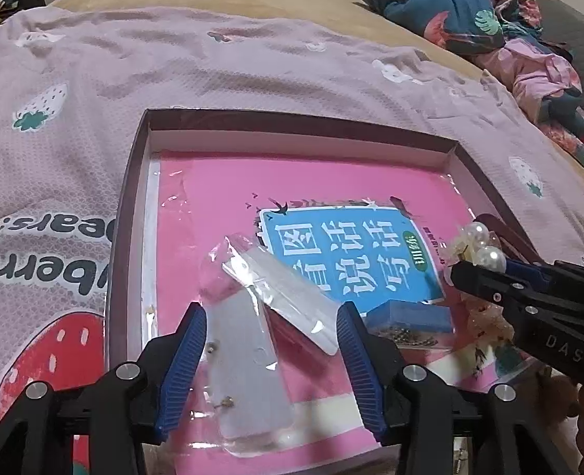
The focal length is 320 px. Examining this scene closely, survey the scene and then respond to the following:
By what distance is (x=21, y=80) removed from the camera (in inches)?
9.25

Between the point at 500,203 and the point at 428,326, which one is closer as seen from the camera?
the point at 428,326

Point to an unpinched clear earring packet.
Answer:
(244, 359)

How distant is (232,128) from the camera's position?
231mm

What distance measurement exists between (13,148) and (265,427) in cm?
27.1

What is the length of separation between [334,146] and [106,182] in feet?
0.605

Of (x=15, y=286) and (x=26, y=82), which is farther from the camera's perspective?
(x=26, y=82)

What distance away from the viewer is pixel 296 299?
0.159 m

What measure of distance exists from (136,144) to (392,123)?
27.6 centimetres

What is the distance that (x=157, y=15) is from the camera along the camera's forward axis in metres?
0.404

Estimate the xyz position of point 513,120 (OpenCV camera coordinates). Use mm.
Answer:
(473, -242, 524)

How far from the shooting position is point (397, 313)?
0.153 m

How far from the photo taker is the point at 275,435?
0.428 feet

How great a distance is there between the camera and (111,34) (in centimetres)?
33.7

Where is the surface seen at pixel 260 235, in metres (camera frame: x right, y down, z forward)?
(-0.020, -0.001, 0.202)

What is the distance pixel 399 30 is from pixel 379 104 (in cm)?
80.2

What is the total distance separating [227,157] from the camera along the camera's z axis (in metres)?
0.241

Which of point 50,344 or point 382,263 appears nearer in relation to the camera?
point 50,344
